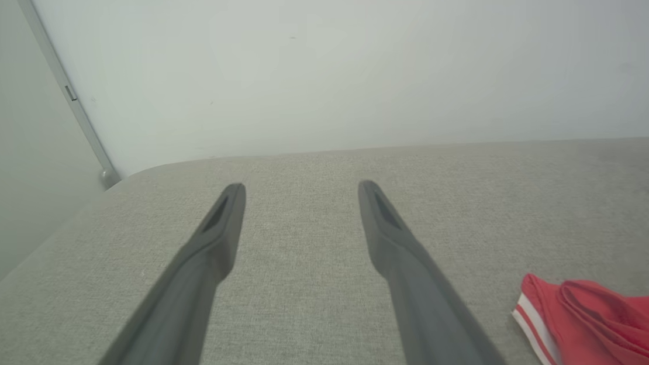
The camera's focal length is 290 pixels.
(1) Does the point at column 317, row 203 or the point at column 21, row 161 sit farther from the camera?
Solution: From the camera's viewpoint, the farther of the point at column 317, row 203 and the point at column 21, row 161 is the point at column 21, row 161.
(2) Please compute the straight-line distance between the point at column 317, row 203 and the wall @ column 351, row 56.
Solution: distance from the point at column 317, row 203 to the wall @ column 351, row 56 is roughly 14.5 in
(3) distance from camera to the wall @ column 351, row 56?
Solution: The range from the camera to the wall @ column 351, row 56 is 22.3 in.
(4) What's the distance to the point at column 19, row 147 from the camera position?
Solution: Relative to the camera, the point at column 19, row 147 sits at a depth of 21.7 in.
